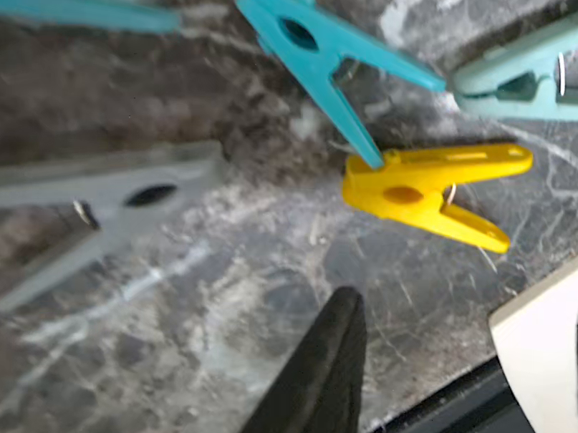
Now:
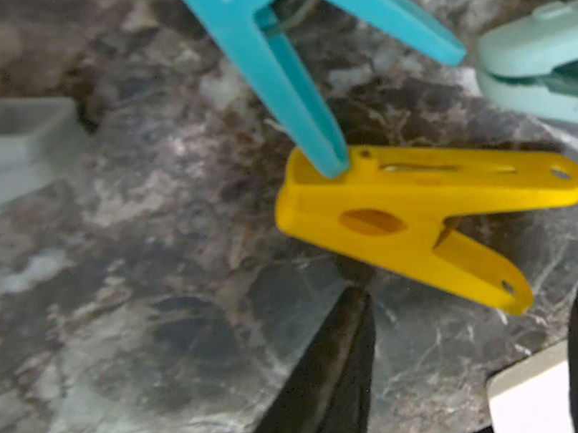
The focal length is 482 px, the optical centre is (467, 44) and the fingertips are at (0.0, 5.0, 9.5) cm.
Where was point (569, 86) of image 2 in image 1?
[510, 95]
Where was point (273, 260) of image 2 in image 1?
[337, 236]
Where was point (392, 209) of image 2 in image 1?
[413, 185]
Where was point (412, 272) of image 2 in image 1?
[431, 227]
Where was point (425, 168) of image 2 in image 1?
[429, 160]
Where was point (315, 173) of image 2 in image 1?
[365, 166]
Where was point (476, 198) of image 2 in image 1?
[464, 174]
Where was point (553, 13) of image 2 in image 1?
[495, 53]
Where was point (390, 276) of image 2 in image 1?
[416, 234]
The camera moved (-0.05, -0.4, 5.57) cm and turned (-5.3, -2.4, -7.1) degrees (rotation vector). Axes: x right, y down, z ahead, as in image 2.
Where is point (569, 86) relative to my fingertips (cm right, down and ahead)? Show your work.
Same point in image 1: (510, 95)
Lens distortion: small
Corrected for the turn = (510, 95) rotated by (5.3, 2.4, 7.1) degrees = (526, 57)
Disparity in x = 526 − 569 = -43 px
Pixels from centre = 526 − 467 = 59 px
Depth = (focal length × move right − pixels from centre × move ahead) / disparity = (482 × (-0.05) − 59 × 5.57) / (-43) = (-24.1 − 328.63) / (-43) = -352.73 / (-43) = 8.2 cm
Right of the camera = (x − centre x) × depth / focal length = (569 − 467) × 8.2 / 482 = 1.7 cm
Down from the camera = (y − centre y) × depth / focal length = (86 − 44) × 8.2 / 482 = 0.7 cm
Offset = (right, down, depth) − fingertips = (1.7, 0.7, 8.2) − (0.0, 5.0, 9.5) = (1.7, -4.3, -1.3) cm
Between the fingers? no
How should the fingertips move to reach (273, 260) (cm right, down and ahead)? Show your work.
Same point in image 1: (337, 236)
Lens distortion: small
Corrected for the turn = (337, 236) rotated by (5.3, 2.4, 7.1) degrees = (343, 169)
Disparity in y = 169 − 260 = -91 px
Pixels from centre = 169 − 44 = 125 px
Depth = (focal length × move down − pixels from centre × move ahead) / disparity = (482 × (-0.4) − 125 × 5.57) / (-91) = (-192.8 − 696.25) / (-91) = -889.05 / (-91) = 9.8 cm
Right of the camera ≈ -3.9 cm
Down from the camera ≈ 4.1 cm
Offset = (right, down, depth) − fingertips = (-3.9, 4.1, 9.8) − (0.0, 5.0, 9.5) = (-3.9, -0.9, 0.3) cm
Between the fingers? maybe
